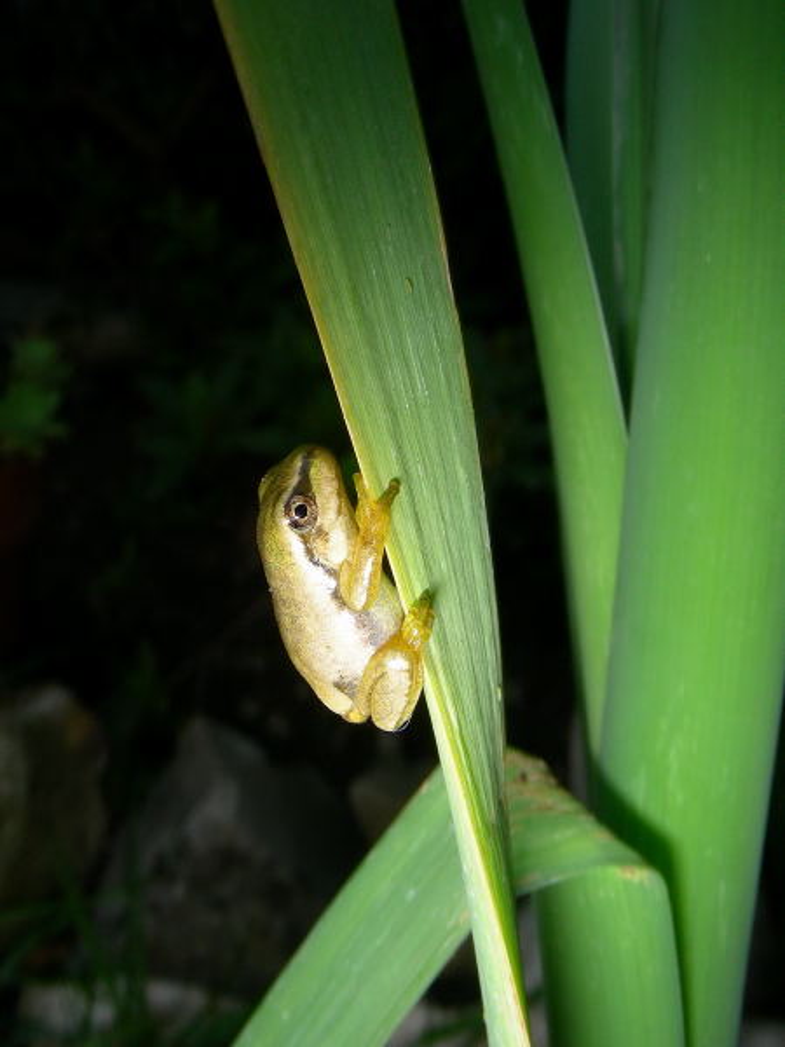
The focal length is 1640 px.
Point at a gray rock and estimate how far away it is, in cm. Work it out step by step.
Location: (224, 864)
Edge pixels: (168, 976), (273, 770)
Size in the image = √((273 - 168)² + (976 - 770)²) = 231 px
Actual size ≈ 11.0 cm
Distance from the camera = focal length · actual size / size in the image = 1640 · 11.0 / 231 = 78.1 cm
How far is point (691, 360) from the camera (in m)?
0.299
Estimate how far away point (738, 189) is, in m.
0.284
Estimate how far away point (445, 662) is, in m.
0.273
